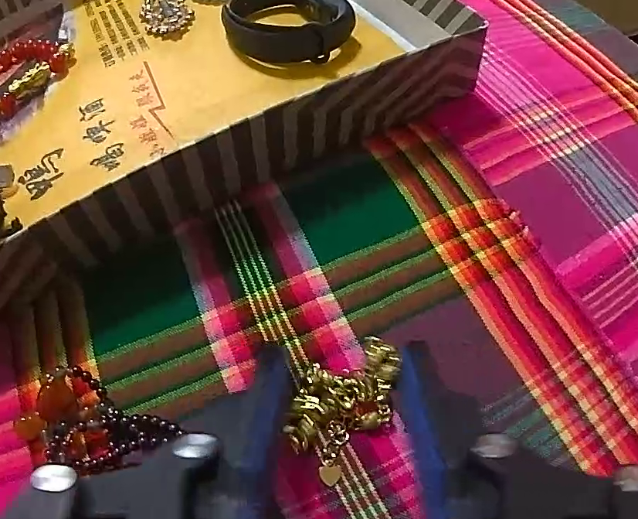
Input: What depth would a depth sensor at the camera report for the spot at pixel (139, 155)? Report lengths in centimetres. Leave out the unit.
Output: 17.4
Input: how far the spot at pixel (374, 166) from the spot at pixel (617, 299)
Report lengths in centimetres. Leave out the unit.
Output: 9.9
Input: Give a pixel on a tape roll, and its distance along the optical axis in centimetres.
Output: Not visible.
